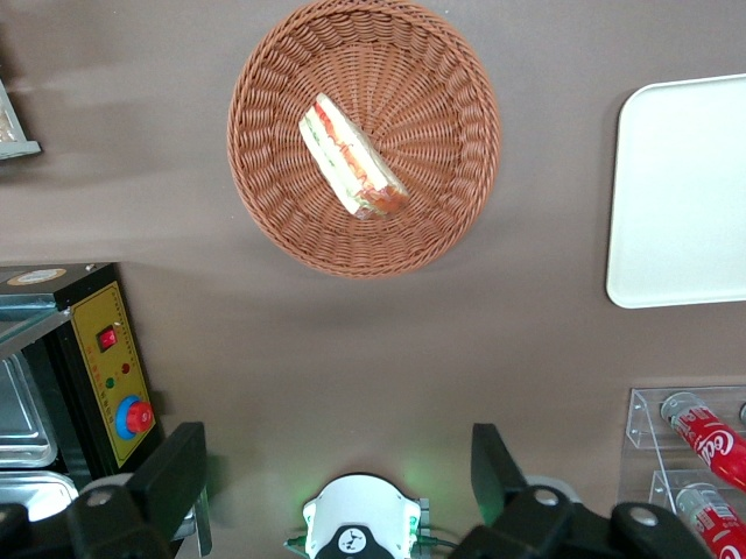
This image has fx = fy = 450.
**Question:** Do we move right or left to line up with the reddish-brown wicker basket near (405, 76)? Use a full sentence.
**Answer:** With the gripper as reference, the reddish-brown wicker basket near (405, 76) sits to the right.

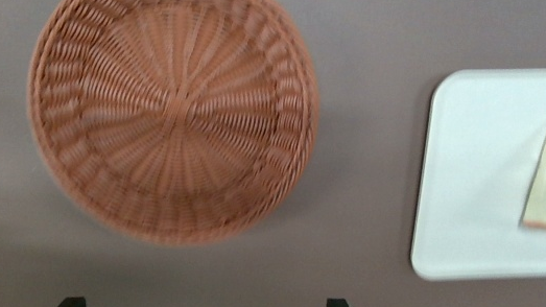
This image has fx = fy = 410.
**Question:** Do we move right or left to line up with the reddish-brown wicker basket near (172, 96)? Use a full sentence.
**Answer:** With the gripper as reference, the reddish-brown wicker basket near (172, 96) sits to the left.

